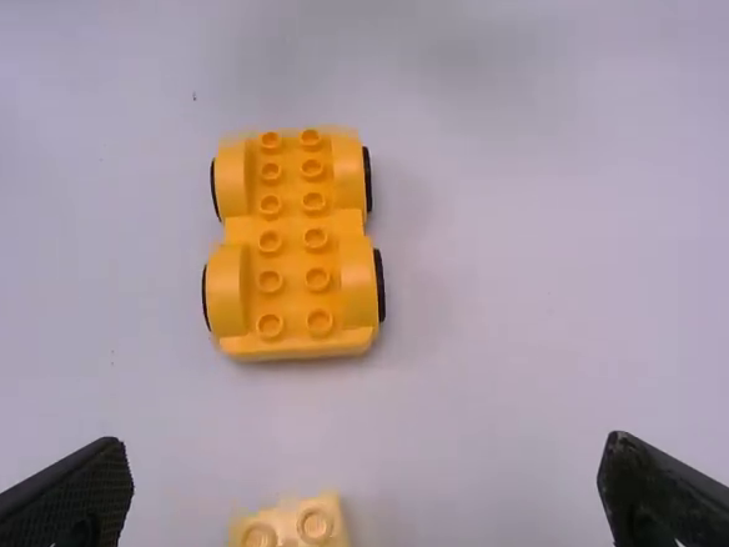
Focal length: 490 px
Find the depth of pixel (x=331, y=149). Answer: It's roughly 7.8 inches from the lens.
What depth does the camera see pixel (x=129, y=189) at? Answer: It's roughly 8.5 inches from the lens.
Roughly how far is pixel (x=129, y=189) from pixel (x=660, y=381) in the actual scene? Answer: ~9.0 inches
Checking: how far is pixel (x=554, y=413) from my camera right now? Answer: I'd say 6.7 inches.
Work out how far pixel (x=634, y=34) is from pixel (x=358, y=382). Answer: About 9.6 inches, straight-line.
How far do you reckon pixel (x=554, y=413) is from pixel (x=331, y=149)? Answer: The distance is about 5.1 inches.
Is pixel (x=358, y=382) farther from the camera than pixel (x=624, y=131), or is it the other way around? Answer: Pixel (x=624, y=131) sits farther back.
